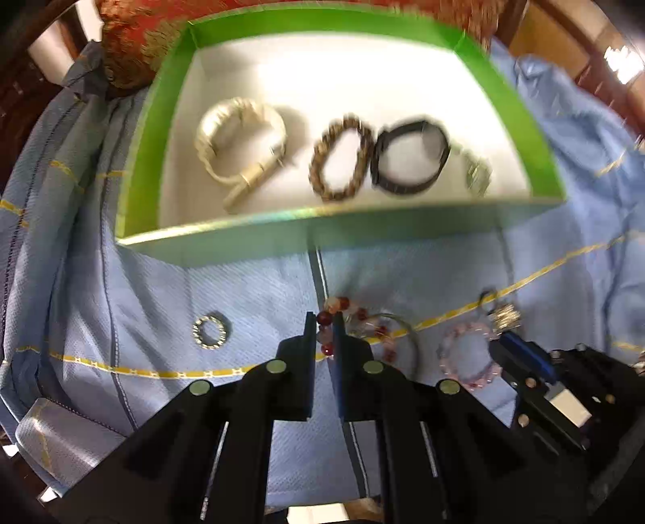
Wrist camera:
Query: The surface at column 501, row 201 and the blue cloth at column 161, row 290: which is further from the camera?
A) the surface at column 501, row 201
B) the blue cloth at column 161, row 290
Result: B
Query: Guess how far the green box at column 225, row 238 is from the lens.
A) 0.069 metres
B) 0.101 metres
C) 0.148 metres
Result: B
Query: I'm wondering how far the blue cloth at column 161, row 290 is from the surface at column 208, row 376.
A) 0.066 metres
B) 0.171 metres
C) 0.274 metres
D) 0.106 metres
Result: A
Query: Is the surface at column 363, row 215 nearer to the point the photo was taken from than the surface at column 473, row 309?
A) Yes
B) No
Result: A
